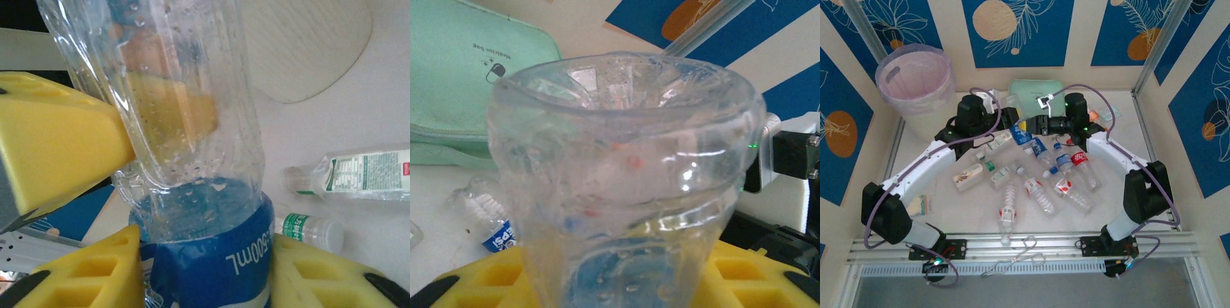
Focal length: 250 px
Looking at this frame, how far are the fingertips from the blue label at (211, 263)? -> 1.1 inches
